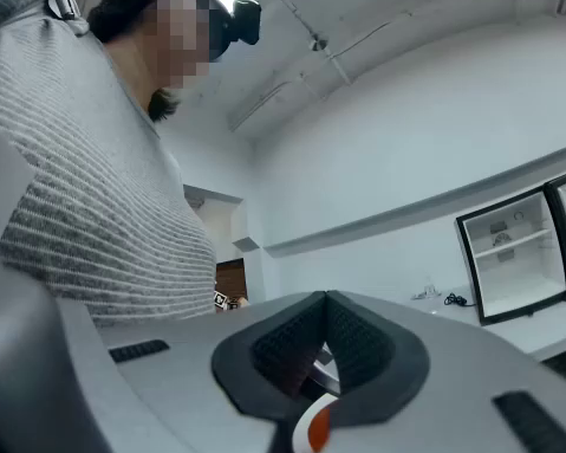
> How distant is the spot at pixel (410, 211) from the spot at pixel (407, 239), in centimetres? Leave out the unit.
23.8
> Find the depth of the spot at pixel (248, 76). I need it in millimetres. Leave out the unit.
1561
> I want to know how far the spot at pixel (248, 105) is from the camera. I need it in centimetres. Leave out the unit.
189.3
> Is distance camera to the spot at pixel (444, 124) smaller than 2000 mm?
yes
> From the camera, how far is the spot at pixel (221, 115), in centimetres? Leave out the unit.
206.2
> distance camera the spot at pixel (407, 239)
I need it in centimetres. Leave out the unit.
122.2
